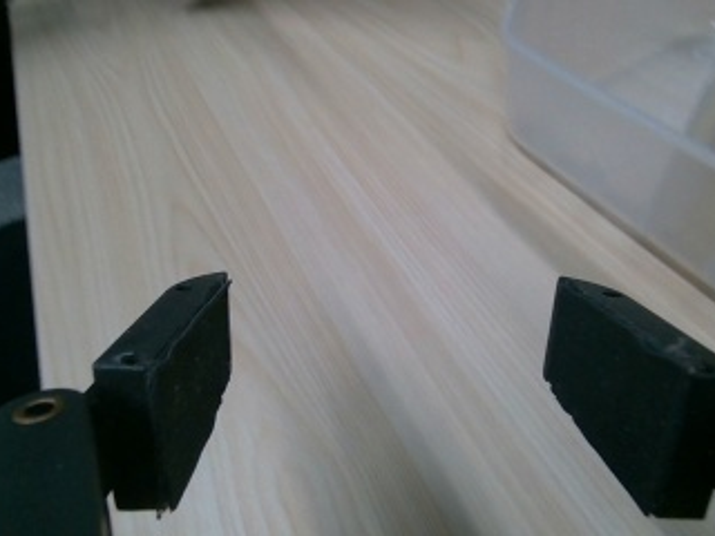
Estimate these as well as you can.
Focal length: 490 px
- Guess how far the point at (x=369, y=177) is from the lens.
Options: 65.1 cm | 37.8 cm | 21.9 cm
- 21.9 cm
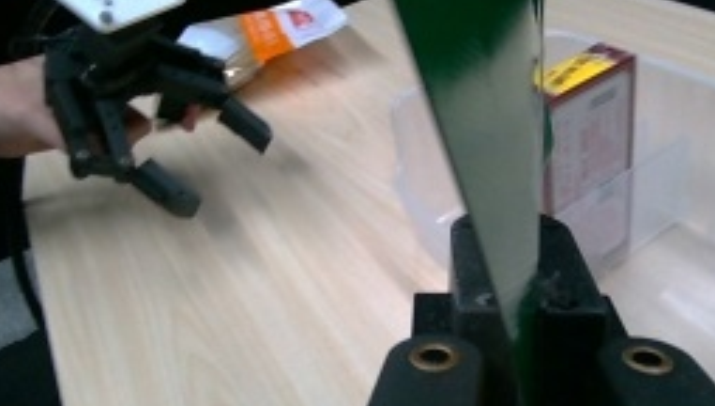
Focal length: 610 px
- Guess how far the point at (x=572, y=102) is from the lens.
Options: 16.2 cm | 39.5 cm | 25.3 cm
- 25.3 cm
